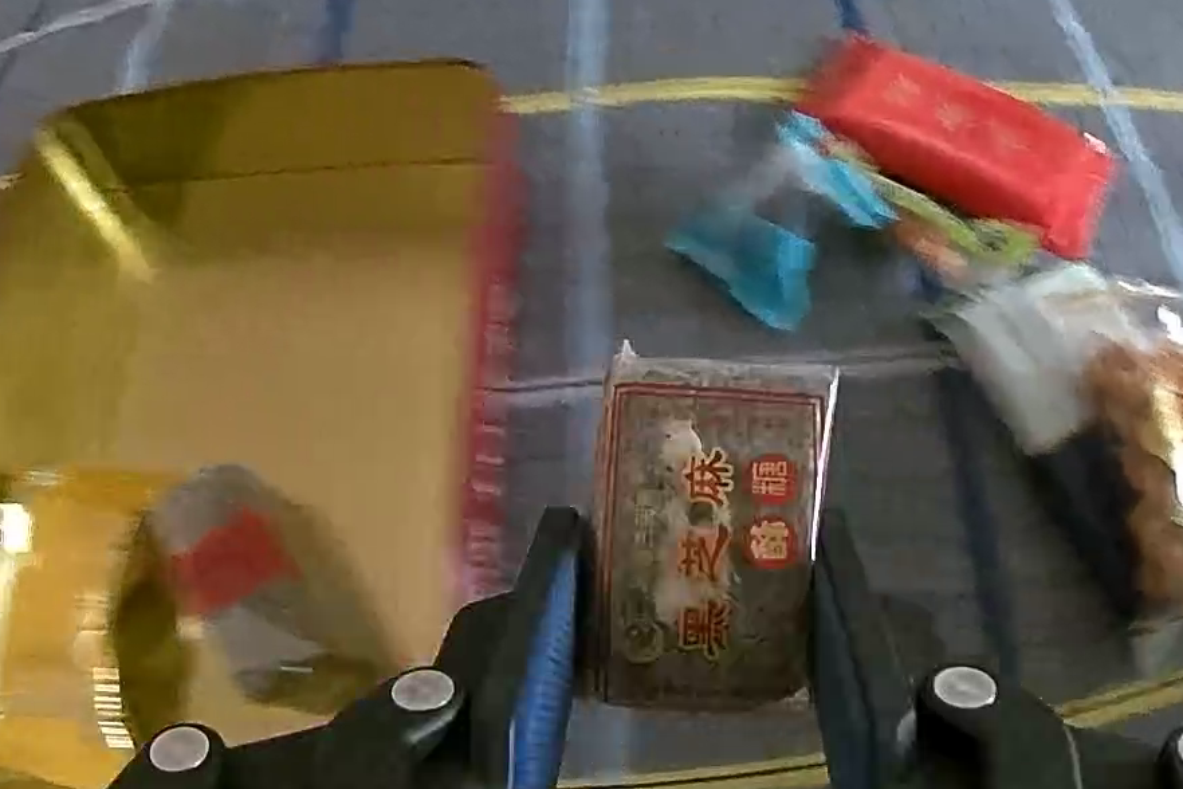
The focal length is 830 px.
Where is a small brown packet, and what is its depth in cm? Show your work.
Position in the image: (710, 454)
Edge pixels: (686, 707), (722, 361)
Span in the image = sqrt((722 - 686)^2 + (707 - 361)^2) = 348 px
Physical span ≈ 4.9 cm
Distance from the camera = focal length * physical span / span in the image = 830 * 4.9 / 348 = 11.7 cm
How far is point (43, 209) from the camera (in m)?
0.217
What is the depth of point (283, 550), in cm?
16.9
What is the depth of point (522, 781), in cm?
7.0
